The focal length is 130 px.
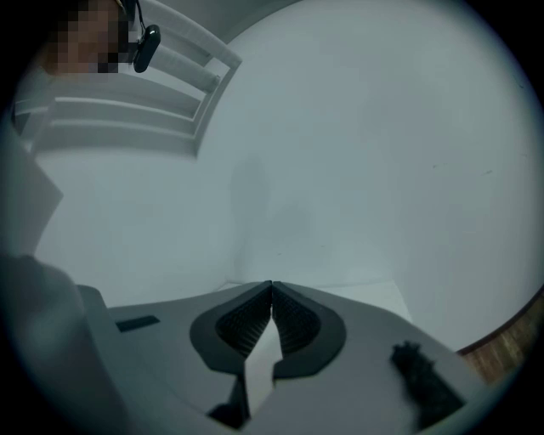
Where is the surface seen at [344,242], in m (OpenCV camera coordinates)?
(0.228, 0.083, 0.375)

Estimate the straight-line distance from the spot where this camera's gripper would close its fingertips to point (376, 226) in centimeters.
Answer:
37.9

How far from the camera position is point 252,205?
1.786ft

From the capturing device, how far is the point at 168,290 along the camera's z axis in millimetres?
460

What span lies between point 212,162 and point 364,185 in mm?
720

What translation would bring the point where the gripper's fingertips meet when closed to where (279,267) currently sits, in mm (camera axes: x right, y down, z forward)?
(32, 158, 406)

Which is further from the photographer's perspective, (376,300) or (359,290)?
(359,290)

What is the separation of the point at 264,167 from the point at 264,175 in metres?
0.031

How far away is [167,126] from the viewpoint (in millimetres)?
588

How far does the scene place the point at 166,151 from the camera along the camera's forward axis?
583mm

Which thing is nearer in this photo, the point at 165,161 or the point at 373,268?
the point at 373,268

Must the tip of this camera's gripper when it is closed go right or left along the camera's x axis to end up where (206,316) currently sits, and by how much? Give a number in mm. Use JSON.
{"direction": "left", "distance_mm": 28}

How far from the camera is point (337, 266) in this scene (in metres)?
0.393

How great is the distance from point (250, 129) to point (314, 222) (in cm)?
47.8

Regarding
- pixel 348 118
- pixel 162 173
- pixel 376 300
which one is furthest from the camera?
pixel 162 173

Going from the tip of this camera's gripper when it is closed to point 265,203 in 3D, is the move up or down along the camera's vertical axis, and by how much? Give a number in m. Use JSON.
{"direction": "up", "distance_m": 0.105}

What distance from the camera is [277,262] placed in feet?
1.687

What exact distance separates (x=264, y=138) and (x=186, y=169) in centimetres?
55.5

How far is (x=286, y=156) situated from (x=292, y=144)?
5.2 centimetres

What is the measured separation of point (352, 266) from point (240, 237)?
19.11 inches

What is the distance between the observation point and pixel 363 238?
13.54 inches

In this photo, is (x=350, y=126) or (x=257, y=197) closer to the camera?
(x=350, y=126)

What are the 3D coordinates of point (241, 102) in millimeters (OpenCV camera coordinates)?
(-157, -573, 509)

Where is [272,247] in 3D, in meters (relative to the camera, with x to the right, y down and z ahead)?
(-0.003, 0.128, 0.518)

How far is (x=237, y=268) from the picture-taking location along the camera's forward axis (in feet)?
2.125

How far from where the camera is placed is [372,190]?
0.316m

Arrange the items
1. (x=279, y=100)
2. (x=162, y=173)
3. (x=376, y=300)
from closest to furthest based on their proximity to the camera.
1. (x=376, y=300)
2. (x=279, y=100)
3. (x=162, y=173)
